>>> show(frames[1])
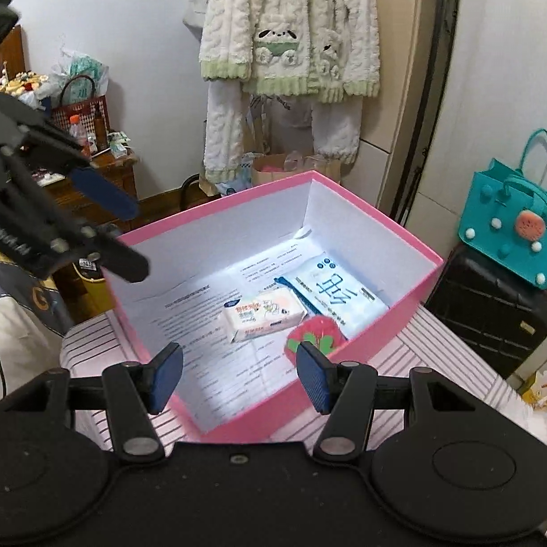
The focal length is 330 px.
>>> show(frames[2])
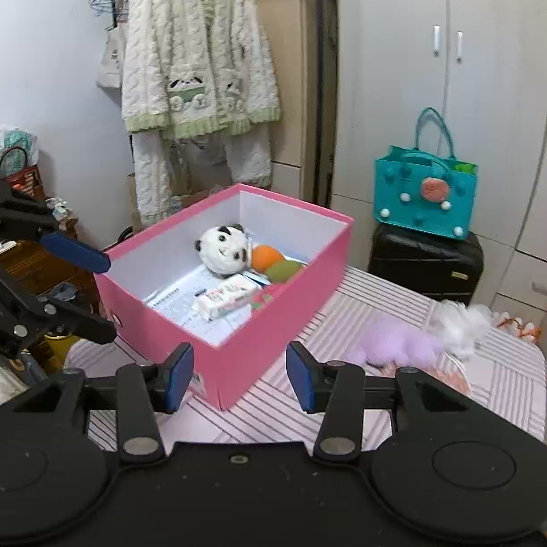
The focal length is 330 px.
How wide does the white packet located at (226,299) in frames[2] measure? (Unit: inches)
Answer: 1.7 in
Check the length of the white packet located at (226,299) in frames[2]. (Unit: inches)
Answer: 3.5 in
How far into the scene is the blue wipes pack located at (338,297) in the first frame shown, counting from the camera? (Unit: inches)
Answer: 15.2 in
